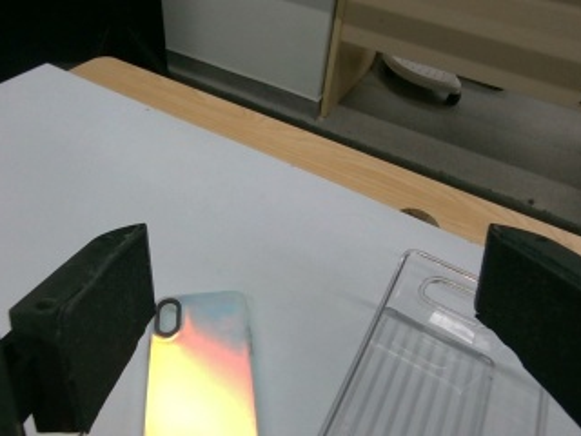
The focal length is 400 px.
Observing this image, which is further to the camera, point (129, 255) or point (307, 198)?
point (307, 198)

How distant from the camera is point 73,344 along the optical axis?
0.063 m

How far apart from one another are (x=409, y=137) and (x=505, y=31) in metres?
0.531

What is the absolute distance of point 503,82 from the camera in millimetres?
1258

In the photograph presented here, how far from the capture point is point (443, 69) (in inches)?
52.01

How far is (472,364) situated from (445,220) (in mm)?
174

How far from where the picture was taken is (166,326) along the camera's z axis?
0.300 metres

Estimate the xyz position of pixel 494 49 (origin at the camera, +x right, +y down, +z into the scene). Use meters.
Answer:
(0.620, -0.511, 1.210)

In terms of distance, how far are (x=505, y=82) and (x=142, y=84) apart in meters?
1.148

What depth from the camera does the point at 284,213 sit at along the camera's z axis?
0.395m

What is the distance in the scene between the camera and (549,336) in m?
0.078

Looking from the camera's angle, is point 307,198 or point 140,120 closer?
point 307,198

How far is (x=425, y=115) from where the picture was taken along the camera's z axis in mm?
1755

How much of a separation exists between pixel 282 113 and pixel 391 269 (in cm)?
139.7

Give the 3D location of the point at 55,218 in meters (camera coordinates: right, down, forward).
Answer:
(-0.222, 0.001, 0.363)

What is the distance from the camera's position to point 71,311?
62mm

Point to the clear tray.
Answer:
(429, 362)

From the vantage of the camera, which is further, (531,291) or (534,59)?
(534,59)
